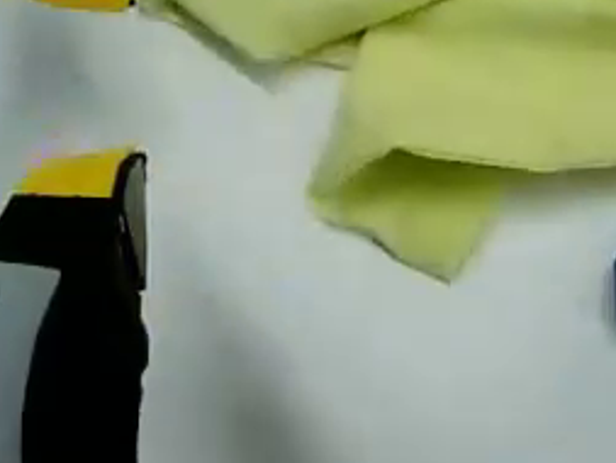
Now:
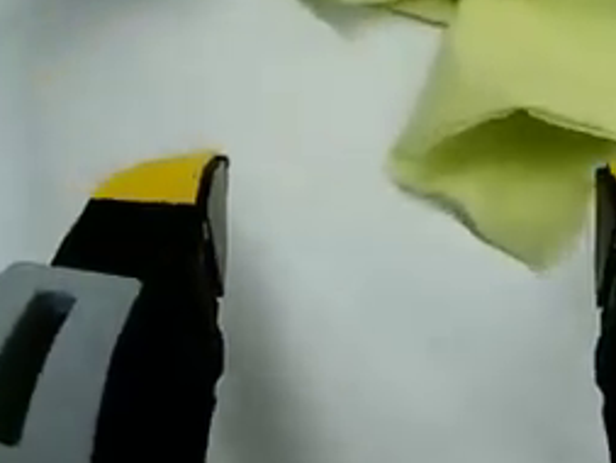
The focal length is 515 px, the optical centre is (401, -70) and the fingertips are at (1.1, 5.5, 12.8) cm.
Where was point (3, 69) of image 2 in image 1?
out of view
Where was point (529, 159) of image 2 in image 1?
[434, 188]
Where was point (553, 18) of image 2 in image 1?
[446, 51]
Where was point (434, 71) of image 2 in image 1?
[339, 115]
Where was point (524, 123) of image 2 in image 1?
[412, 158]
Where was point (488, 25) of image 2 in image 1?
[384, 66]
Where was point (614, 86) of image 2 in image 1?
[503, 111]
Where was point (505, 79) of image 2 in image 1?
[397, 116]
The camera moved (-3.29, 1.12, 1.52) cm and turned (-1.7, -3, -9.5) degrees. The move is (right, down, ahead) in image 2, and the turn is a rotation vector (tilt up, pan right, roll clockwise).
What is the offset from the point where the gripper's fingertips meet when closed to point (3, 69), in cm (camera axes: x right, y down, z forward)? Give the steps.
Match in image 1: out of view, so can't triangulate
Depth ~ 19.3 cm
Right of the camera ~ -19.9 cm
Down from the camera ~ 6.9 cm
Offset = (right, down, depth) - fingertips = (-19.9, 6.9, 19.3) - (1.1, 5.5, 12.8) = (-21.0, 1.4, 6.5) cm
Is that point where the fingertips would close? no
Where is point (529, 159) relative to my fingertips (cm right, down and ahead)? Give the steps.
Match in image 1: (434, 188)
Lens distortion: too large to triangulate
Depth ~ 13.5 cm
Right of the camera ~ 3.7 cm
Down from the camera ~ 6.6 cm
Offset = (right, down, depth) - fingertips = (3.7, 6.6, 13.5) - (1.1, 5.5, 12.8) = (2.6, 1.1, 0.7) cm
Is that point where the fingertips would close? maybe
